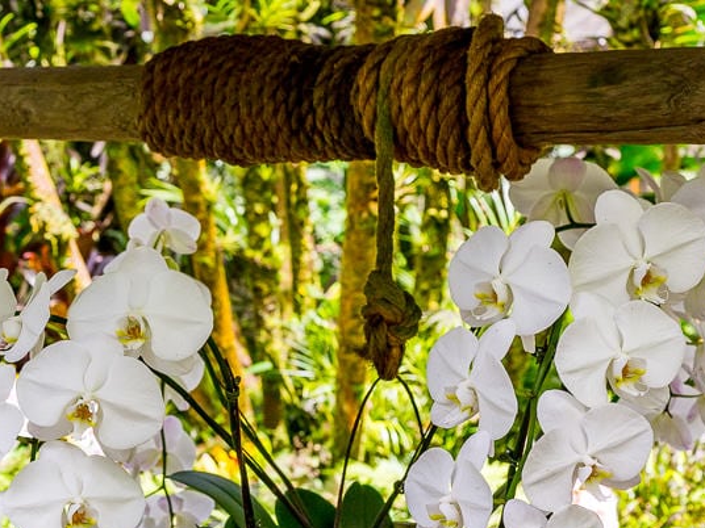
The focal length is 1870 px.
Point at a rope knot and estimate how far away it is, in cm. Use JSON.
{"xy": [388, 323], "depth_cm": 147.5}
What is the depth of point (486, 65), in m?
1.54
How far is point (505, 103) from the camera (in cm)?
154.4
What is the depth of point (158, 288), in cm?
139.0
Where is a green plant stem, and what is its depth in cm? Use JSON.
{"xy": [522, 443], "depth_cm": 153.5}
